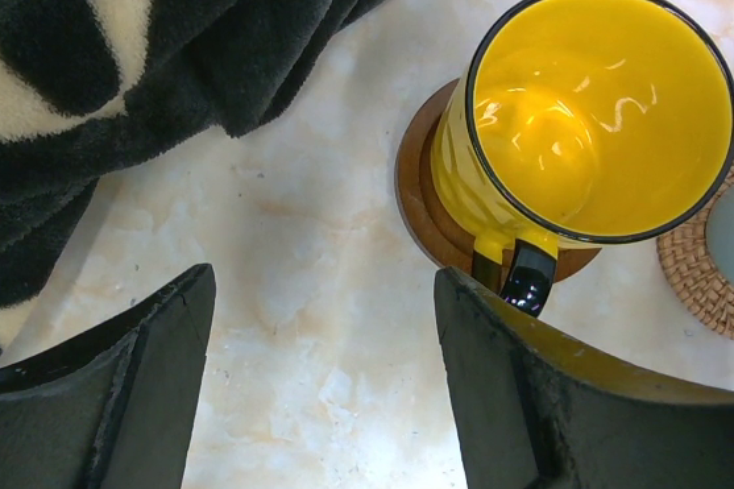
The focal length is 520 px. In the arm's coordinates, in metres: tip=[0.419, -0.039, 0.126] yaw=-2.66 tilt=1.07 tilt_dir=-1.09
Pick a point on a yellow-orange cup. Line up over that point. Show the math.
Yellow-orange cup: pixel (585, 133)
Spot straight below the gripper: (329, 295)
Offset right in the image ≈ 0.122 m
Offset up in the image ≈ 0.073 m
Image right, in the arm's axes = (cos(yaw), sin(yaw)) = (cos(-2.66), sin(-2.66)) = (-0.886, -0.463)
Image up, in the arm's axes = (-sin(yaw), cos(yaw)) = (0.463, -0.886)
Move = offset right × image right + offset up × image up = 0.122 × (-0.886, -0.463) + 0.073 × (0.463, -0.886) = (-0.074, -0.121) m
Target = tip + move = (0.419, -0.039) + (-0.074, -0.121) = (0.345, -0.160) m
Length of the move = √((-0.074)² + (-0.121)²) = 0.142 m
Lined up to begin with (within 0.02 m)? 0.142 ≥ 0.02, so no
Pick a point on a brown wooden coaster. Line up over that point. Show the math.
Brown wooden coaster: pixel (434, 230)
Spot straight below the gripper: (329, 295)
Offset right in the image ≈ 0.051 m
Offset up in the image ≈ 0.030 m
Image right, in the arm's axes = (cos(yaw), sin(yaw)) = (cos(-2.66), sin(-2.66)) = (-0.886, -0.463)
Image up, in the arm's axes = (-sin(yaw), cos(yaw)) = (0.463, -0.886)
Move = offset right × image right + offset up × image up = 0.051 × (-0.886, -0.463) + 0.030 × (0.463, -0.886) = (-0.031, -0.050) m
Target = tip + move = (0.419, -0.039) + (-0.031, -0.050) = (0.388, -0.089) m
Length of the move = √((-0.031)² + (-0.050)²) = 0.059 m
Lined up to begin with (within 0.02 m)? 0.059 ≥ 0.02, so no
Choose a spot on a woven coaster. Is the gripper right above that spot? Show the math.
Woven coaster: pixel (693, 278)
Spot straight below the gripper: (329, 295)
Offset right in the image ≈ 0.177 m
Offset up in the image ≈ 0.006 m
Image right, in the arm's axes = (cos(yaw), sin(yaw)) = (cos(-2.66), sin(-2.66)) = (-0.886, -0.463)
Image up, in the arm's axes = (-sin(yaw), cos(yaw)) = (0.463, -0.886)
Move = offset right × image right + offset up × image up = 0.177 × (-0.886, -0.463) + 0.006 × (0.463, -0.886) = (-0.154, -0.087) m
Target = tip + move = (0.419, -0.039) + (-0.154, -0.087) = (0.265, -0.126) m
Length of the move = √((-0.154)² + (-0.087)²) = 0.177 m
Lined up (within 0.02 m)? 0.177 ≥ 0.02, so no
